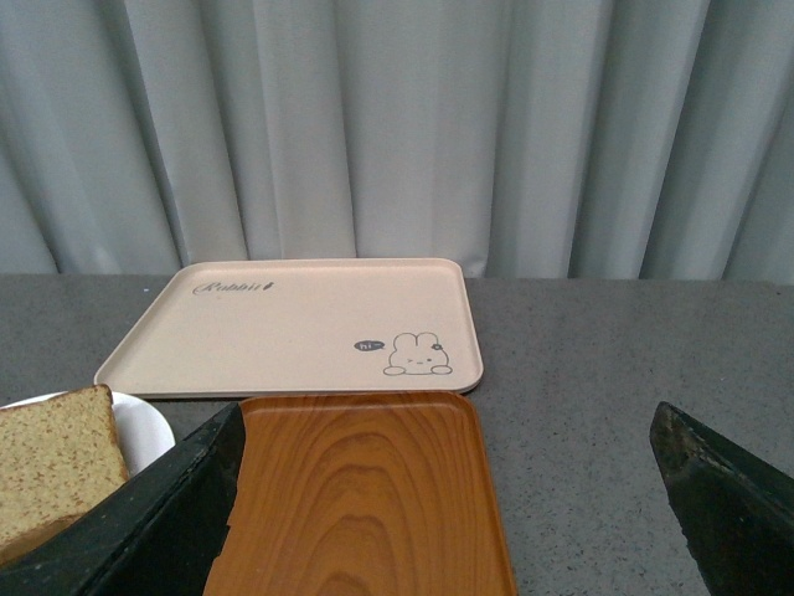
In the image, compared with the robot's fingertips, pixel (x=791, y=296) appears higher.
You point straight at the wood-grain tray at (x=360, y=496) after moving 1 inch left and 9 inches down.
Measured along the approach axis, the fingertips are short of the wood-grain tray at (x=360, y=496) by 7 inches.
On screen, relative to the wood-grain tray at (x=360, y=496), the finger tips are higher.
